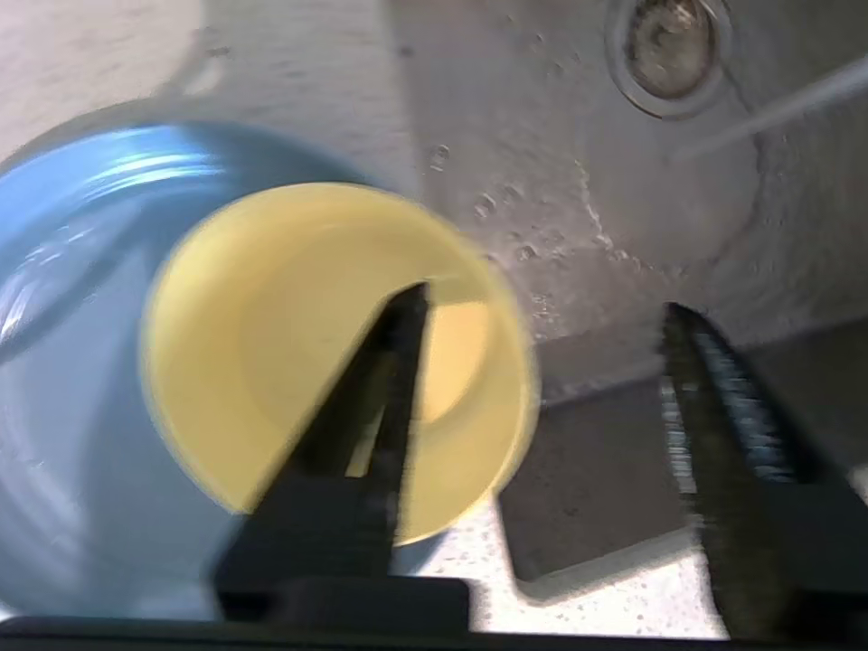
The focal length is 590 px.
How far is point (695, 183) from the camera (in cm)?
50.6
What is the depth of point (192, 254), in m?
0.185
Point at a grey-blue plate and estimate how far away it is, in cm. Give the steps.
Position in the image: (64, 514)
Endpoints: (3, 605), (171, 125)
Apparent size = sqrt((171 - 3)**2 + (605 - 125)**2) = 509 px
True size ~ 18.8 cm
Distance = focal length * true size / apparent size = 590 * 18.8 / 509 = 21.8 cm
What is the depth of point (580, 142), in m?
0.484
